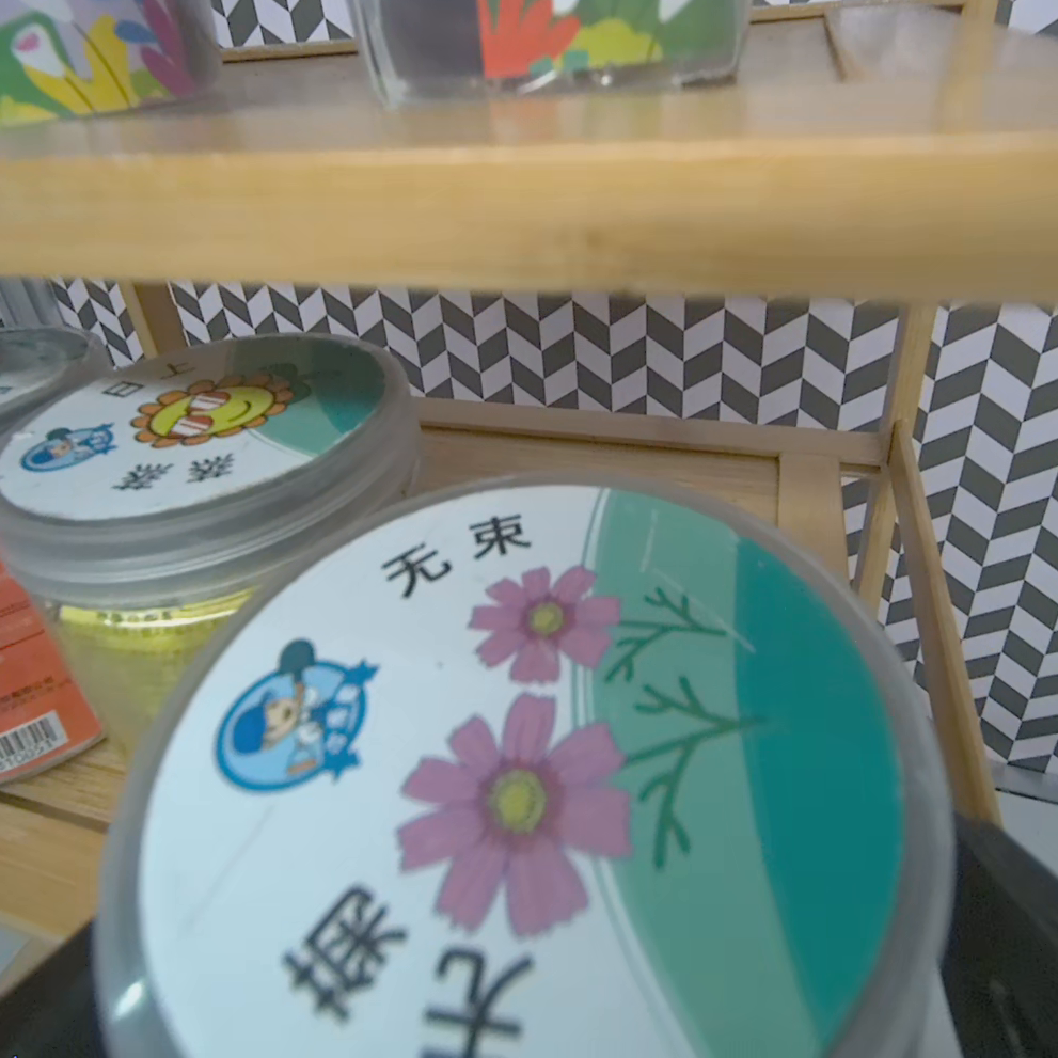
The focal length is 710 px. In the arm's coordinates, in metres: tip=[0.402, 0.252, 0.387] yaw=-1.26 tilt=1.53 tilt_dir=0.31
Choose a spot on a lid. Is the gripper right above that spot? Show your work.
Lid: at (416, 740)
Where the gripper would land: (547, 858)
Gap right in the picture ≈ -0.013 m
Gap up in the picture ≈ -0.003 m
Picture right, in the arm's axes = (cos(yaw), sin(yaw)) = (cos(-1.26), sin(-1.26)) = (0.306, -0.952)
Picture up, in the arm's axes = (-sin(yaw), cos(yaw)) = (0.952, 0.306)
Move = gap right × picture right + gap up × picture up = -0.013 × (0.306, -0.952) + (-0.003) × (0.952, 0.306) = (-0.007, 0.011) m
Goal = tip + move = (0.402, 0.252) + (-0.007, 0.011) = (0.395, 0.263) m
Distance to move = √((-0.007)² + 0.011²) = 0.013 m
Lined up (within 0.02 m)? 0.013 < 0.02, so yes
